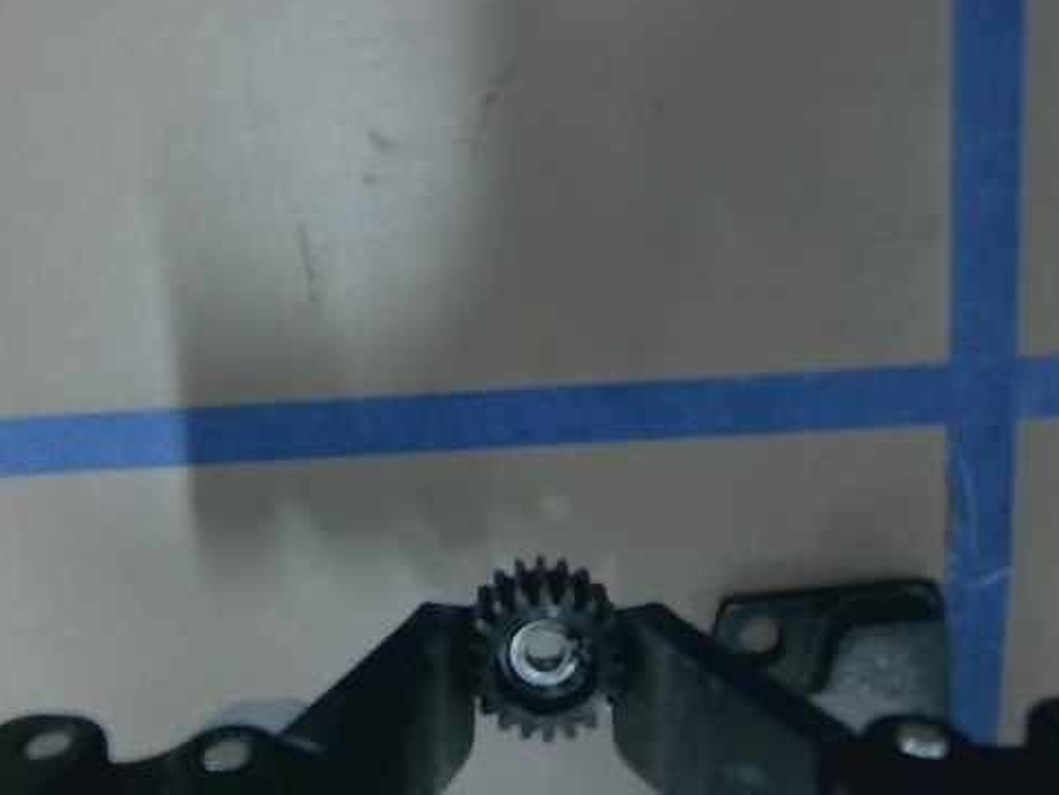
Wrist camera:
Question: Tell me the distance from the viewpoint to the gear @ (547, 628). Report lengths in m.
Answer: approx. 0.138 metres

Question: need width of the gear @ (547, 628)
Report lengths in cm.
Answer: approx. 1.9 centimetres

